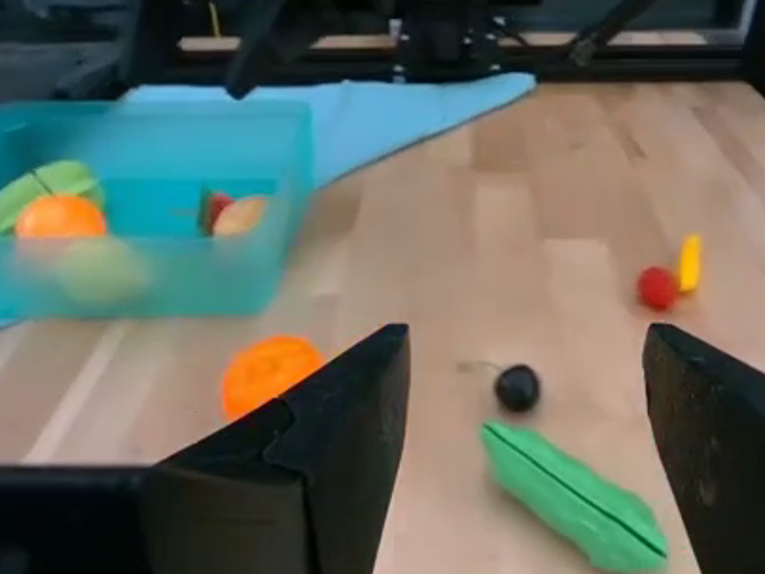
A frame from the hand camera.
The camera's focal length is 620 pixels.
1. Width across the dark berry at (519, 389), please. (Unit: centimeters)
2.5 centimeters
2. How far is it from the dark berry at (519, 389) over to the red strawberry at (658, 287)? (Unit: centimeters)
12.4 centimeters
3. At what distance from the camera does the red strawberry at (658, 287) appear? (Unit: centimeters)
38.4 centimeters
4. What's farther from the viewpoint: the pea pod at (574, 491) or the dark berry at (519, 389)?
The dark berry
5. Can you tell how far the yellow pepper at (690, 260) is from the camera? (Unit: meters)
0.412 meters
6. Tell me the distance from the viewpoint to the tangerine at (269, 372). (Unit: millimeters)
296 millimeters
